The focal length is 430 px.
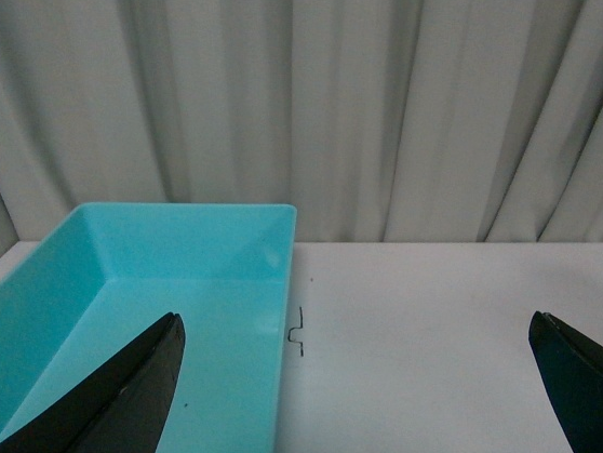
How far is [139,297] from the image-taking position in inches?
19.85

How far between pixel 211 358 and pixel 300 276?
159 mm

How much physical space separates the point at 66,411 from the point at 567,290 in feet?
1.904

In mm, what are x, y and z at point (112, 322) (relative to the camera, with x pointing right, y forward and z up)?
(-204, 470, -104)

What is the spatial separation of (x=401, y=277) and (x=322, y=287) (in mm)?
102

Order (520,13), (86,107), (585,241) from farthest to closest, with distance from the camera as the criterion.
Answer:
(585,241) > (86,107) > (520,13)

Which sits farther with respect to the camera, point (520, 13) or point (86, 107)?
point (86, 107)

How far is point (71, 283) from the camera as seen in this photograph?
463 millimetres

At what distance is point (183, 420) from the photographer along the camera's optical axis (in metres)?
0.369

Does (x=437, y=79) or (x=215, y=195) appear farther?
(x=215, y=195)

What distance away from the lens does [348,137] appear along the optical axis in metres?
0.510

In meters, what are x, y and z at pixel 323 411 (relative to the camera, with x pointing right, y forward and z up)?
(0.020, 0.381, -0.164)

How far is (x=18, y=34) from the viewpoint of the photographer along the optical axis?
454 millimetres

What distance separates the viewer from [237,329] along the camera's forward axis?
18.14 inches

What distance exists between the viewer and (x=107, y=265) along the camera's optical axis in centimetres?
52.0

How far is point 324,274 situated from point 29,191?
38.9cm

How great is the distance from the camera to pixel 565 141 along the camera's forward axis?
51.5cm

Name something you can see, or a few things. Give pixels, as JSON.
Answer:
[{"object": "turquoise bin", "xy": [184, 211]}]
